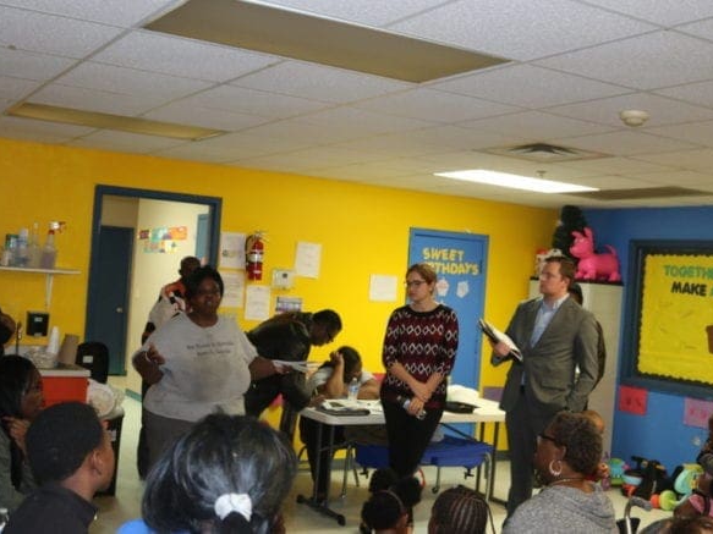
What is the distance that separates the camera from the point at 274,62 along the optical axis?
12.3ft

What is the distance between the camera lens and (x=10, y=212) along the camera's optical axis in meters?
6.39

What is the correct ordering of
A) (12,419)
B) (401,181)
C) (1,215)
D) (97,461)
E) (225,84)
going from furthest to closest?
1. (401,181)
2. (1,215)
3. (225,84)
4. (12,419)
5. (97,461)

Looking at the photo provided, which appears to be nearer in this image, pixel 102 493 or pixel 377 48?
pixel 377 48

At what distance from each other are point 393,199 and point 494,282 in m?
1.42

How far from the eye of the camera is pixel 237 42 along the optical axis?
3.48m

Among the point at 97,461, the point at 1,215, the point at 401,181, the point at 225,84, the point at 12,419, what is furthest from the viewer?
the point at 401,181

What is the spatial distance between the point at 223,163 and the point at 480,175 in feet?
6.63

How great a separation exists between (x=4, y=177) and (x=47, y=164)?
32cm

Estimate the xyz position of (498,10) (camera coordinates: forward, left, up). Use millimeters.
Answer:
(2881, -454, 823)

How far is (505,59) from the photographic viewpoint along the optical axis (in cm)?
347

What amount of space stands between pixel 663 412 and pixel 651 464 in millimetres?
584

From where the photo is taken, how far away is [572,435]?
311 cm

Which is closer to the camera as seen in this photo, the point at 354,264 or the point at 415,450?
the point at 415,450

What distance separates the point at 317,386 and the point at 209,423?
497cm

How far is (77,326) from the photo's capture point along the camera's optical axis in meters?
6.69

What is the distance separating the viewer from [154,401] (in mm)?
4143

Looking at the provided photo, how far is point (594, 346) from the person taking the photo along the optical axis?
194 inches

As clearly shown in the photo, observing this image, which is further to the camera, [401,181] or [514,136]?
[401,181]

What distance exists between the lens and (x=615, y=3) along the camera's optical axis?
274 centimetres

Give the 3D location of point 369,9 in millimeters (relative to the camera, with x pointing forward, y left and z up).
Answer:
(2961, -44, 856)

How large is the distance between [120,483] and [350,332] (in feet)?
8.22

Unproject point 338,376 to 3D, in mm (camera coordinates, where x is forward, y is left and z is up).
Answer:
(6439, 133, -796)
